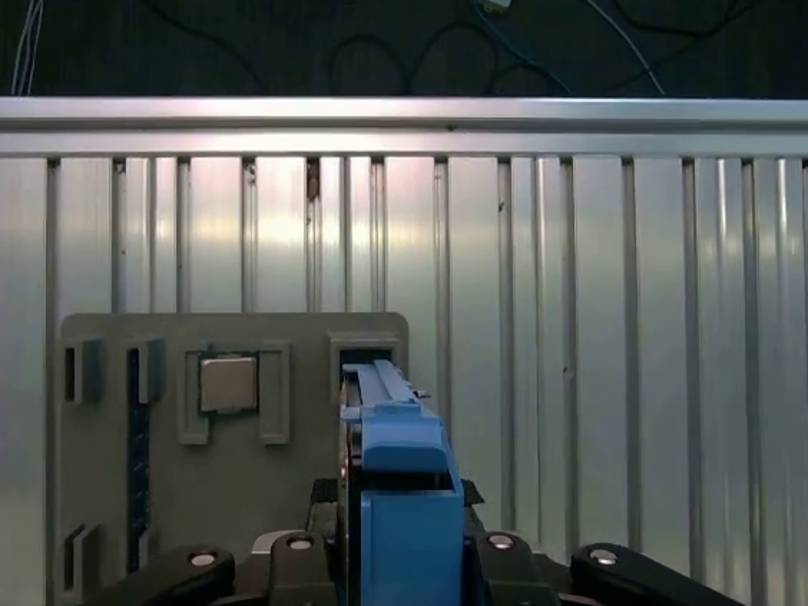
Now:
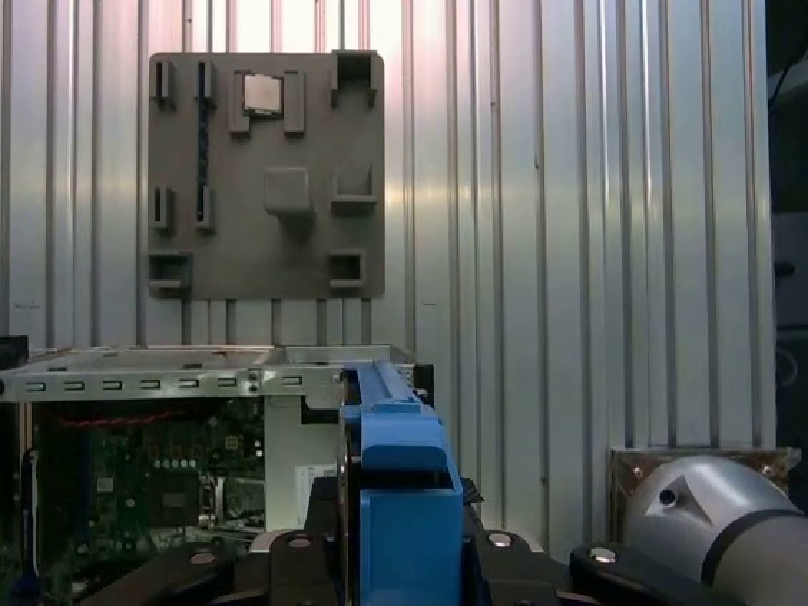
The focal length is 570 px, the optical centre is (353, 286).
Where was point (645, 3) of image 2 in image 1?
[784, 219]
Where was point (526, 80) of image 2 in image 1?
[616, 339]
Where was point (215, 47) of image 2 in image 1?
[159, 303]
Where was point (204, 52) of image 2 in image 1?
[142, 314]
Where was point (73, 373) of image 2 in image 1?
out of view
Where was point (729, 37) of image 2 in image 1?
out of view
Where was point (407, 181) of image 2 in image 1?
hidden
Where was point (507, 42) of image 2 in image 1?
[588, 282]
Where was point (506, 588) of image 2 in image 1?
on the gripper
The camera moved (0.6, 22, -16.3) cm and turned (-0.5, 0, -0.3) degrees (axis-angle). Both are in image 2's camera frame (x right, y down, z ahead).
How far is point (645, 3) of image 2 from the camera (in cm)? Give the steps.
Match in image 1: (784, 219)
Lens distortion: small
Corrected for the turn = (784, 219) rotated by (0.5, 0, 0.3) degrees = (785, 216)
Disparity in y = 216 - 3 = 213 px
Pixels from centre = 216 - 286 = -70 px
Depth = (focal length × move down - pixels from centre × move ahead) / disparity = (570 × 22 - (-70) × (-16.3)) / 213 = (12540 - 1141) / 213 = 11399 / 213 = 53.5 cm
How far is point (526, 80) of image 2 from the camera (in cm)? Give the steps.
Match in image 1: (616, 339)
Lens distortion: small
Corrected for the turn = (616, 339) rotated by (0.5, 0, 0.3) degrees = (616, 335)
Disparity in y = 335 - 80 = 255 px
Pixels from centre = 335 - 286 = 49 px
Depth = (focal length × move down - pixels from centre × move ahead) / disparity = (570 × 22 - 49 × (-16.3)) / 255 = (12540 - (-798.7)) / 255 = 13338.7 / 255 = 52.3 cm
